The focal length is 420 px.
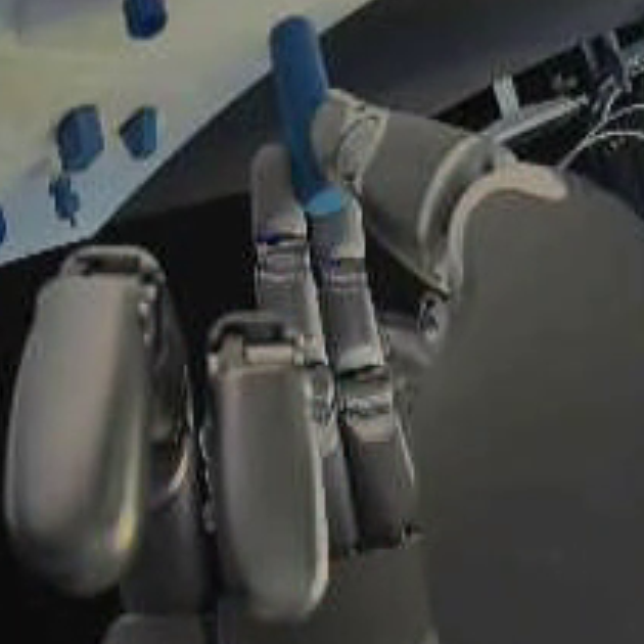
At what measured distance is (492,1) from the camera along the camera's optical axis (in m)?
0.26

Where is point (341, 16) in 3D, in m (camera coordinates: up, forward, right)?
(0.140, 0.215, 0.005)

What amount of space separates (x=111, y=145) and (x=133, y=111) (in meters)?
0.03

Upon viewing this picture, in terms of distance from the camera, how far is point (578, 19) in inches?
14.25

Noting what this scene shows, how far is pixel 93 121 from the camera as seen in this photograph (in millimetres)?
171

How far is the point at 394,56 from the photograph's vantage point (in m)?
0.31

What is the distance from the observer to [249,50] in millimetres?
207

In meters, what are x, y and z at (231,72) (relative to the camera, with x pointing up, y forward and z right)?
(0.112, 0.221, -0.056)

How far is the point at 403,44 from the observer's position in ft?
0.97

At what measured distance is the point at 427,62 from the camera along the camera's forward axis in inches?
14.16

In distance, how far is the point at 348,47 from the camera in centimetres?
26.3

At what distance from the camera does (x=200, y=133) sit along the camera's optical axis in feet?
0.95

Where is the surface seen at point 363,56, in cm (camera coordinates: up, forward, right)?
(16.1, 28.9, 2.5)
